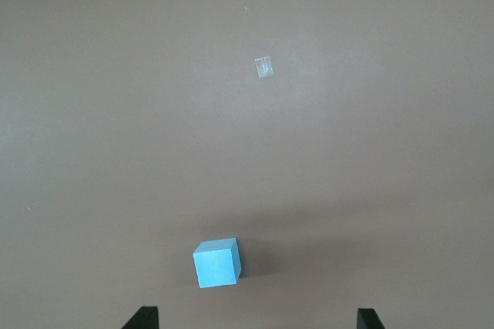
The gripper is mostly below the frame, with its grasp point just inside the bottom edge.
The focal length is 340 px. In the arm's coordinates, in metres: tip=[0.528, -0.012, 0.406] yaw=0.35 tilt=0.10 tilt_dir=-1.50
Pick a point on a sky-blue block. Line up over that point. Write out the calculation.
Sky-blue block: pixel (214, 257)
Where the gripper would land: (280, 180)
Error right in the image ~ -0.106 m
Error up in the image ~ -0.112 m
Image right, in the arm's axes = (cos(yaw), sin(yaw)) = (cos(0.35), sin(0.35)) = (0.939, 0.343)
Image up, in the arm's axes = (-sin(yaw), cos(yaw)) = (-0.343, 0.939)
Move = error right * image right + error up * image up = -0.106 * (0.939, 0.343) + (-0.112) * (-0.343, 0.939) = (-0.061, -0.142) m
Target = tip + move = (0.528, -0.012) + (-0.061, -0.142) = (0.467, -0.154) m
Distance to move = sqrt((-0.061)**2 + (-0.142)**2) = 0.155 m
Lined up already (within 0.02 m)? 0.155 >= 0.02, so no
